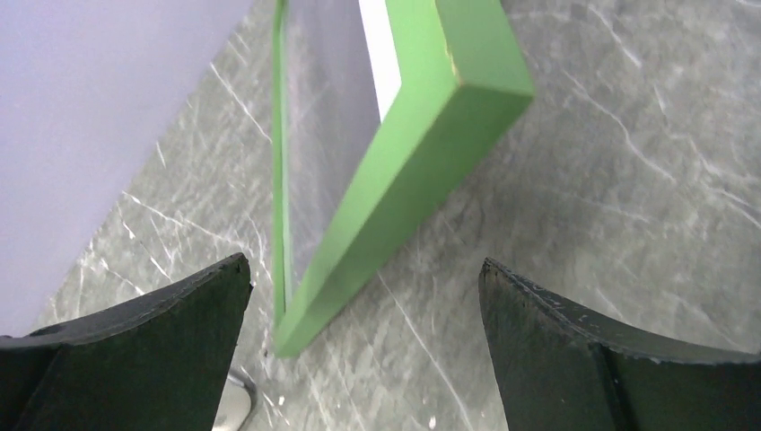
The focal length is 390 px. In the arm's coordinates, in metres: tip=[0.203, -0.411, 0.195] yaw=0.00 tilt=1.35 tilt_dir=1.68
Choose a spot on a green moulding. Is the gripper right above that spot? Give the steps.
Green moulding: pixel (460, 96)
Spot straight below the gripper: (363, 263)
Offset right in the image: about 0.055 m
Offset up in the image: about 0.008 m
Image right, in the arm's axes = (cos(yaw), sin(yaw)) = (cos(0.00), sin(0.00)) = (1.000, 0.000)
Image up, in the arm's axes = (-sin(yaw), cos(yaw)) = (0.000, 1.000)
Move = offset right * image right + offset up * image up = 0.055 * (1.000, 0.000) + 0.008 * (0.000, 1.000) = (0.055, 0.008) m
New position = tip + move = (0.203, -0.411) + (0.055, 0.008) = (0.258, -0.403) m
Length of the move = sqrt(0.055^2 + 0.008^2) = 0.056 m
Lined up (within 0.02 m)? 0.056 >= 0.02, so no
